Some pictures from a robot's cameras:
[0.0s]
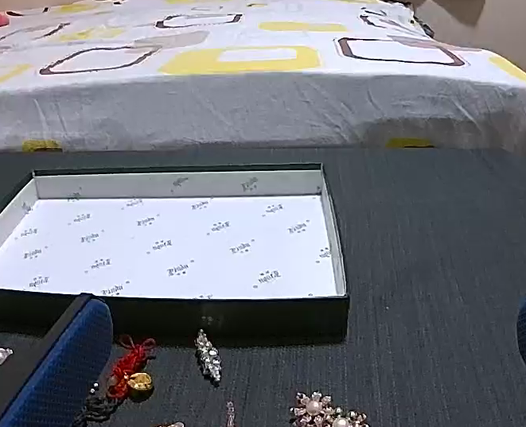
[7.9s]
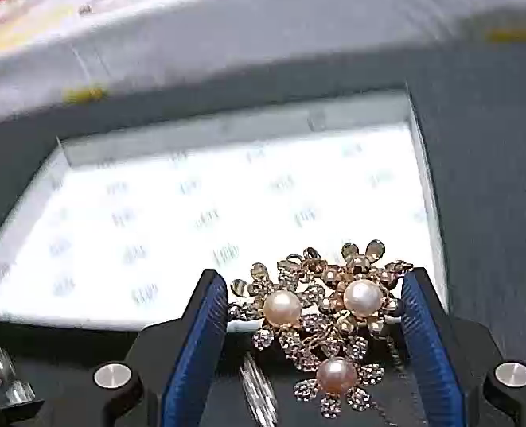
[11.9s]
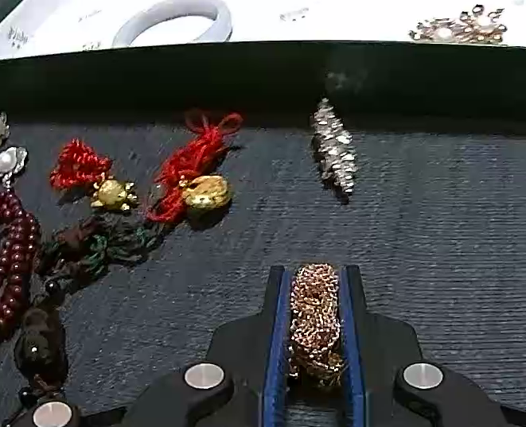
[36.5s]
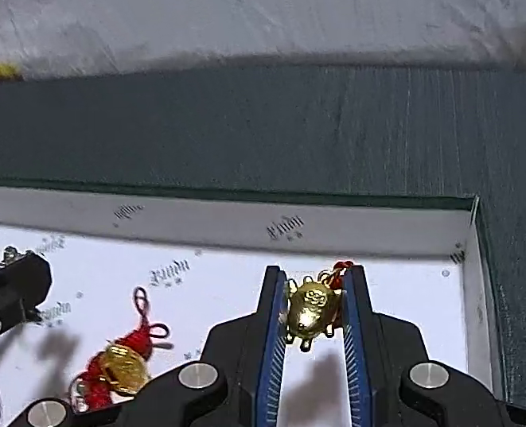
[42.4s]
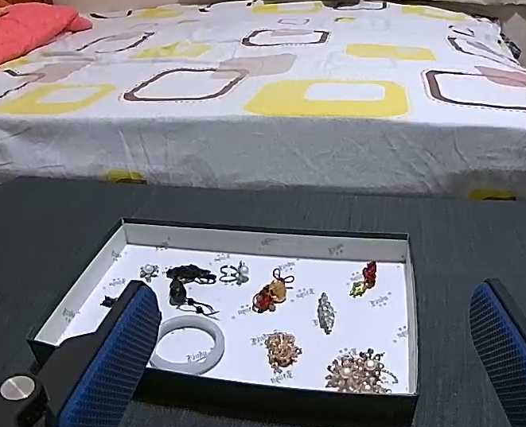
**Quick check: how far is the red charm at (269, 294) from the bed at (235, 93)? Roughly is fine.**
About 474 mm.

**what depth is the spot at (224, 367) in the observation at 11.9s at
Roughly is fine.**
About 90 mm.

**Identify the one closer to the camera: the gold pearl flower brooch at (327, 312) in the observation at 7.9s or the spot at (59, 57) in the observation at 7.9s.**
The gold pearl flower brooch at (327, 312) in the observation at 7.9s.

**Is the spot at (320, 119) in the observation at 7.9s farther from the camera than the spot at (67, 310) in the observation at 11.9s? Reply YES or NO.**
YES.

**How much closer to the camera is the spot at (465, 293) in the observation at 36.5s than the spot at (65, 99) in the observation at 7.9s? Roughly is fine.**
501 mm.

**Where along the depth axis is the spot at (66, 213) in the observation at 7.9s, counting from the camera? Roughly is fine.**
About 408 mm.

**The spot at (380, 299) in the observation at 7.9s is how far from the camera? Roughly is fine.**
About 123 mm.

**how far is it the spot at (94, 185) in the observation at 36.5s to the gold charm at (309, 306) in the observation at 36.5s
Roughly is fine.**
About 132 mm.

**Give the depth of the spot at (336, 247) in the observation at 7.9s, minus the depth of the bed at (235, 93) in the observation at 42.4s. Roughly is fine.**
-549 mm.

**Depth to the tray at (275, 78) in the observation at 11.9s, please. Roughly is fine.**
About 188 mm.

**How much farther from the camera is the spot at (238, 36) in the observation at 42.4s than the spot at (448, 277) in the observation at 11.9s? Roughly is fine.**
1212 mm.

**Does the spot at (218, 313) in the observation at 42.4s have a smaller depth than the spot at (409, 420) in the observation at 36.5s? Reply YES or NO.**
NO.

